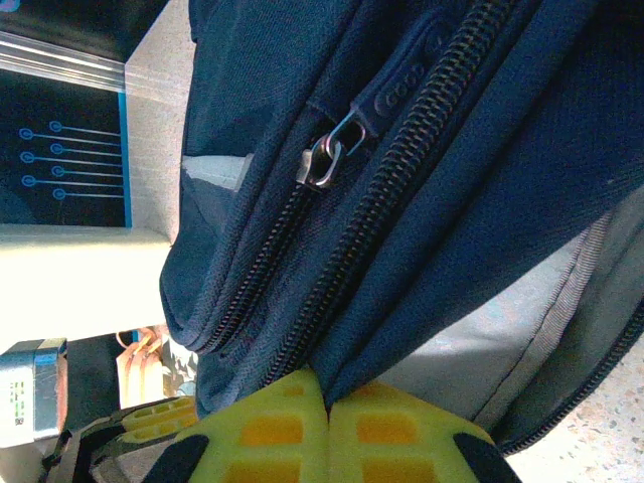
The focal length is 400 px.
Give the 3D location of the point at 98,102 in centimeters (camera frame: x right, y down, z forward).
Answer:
(-38.8, -24.7, 67.2)

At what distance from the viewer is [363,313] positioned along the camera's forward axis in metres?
0.075

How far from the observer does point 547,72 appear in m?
0.062

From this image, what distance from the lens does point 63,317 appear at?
1.420 feet

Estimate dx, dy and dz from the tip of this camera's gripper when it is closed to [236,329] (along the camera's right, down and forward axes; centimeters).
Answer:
(-2.5, -1.2, 1.3)

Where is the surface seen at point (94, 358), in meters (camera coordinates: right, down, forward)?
(-0.382, 0.188, 0.649)

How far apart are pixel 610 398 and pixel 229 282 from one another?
0.161m

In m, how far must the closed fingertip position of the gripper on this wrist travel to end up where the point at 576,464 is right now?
0.144

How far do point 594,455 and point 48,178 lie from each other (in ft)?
2.438

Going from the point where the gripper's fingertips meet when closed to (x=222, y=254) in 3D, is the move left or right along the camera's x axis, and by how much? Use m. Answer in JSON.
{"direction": "left", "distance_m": 0.026}

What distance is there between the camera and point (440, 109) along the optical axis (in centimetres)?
6.8

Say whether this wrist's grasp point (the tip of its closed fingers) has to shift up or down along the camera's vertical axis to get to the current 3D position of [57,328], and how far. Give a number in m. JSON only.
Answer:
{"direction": "down", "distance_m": 0.057}

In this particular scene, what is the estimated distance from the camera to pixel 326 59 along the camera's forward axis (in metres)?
0.082

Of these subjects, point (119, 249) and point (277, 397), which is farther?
point (119, 249)

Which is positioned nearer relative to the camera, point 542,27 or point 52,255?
point 542,27

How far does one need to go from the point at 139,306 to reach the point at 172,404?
0.277 meters

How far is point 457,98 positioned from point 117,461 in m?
0.219

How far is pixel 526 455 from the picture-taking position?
18.3 centimetres

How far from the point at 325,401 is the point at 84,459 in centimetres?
19.3

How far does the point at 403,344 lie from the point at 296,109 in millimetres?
53

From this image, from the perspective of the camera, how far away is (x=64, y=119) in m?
0.640

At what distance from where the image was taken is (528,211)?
65 millimetres

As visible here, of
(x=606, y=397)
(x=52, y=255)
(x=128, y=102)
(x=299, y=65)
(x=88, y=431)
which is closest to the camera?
(x=299, y=65)

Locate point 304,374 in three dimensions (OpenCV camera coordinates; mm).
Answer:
(-4, 28, 87)

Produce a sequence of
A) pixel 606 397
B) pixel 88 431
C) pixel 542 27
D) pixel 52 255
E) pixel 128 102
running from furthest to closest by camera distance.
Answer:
1. pixel 128 102
2. pixel 52 255
3. pixel 88 431
4. pixel 606 397
5. pixel 542 27

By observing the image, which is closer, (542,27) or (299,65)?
(542,27)

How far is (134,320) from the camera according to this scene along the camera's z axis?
0.491 meters
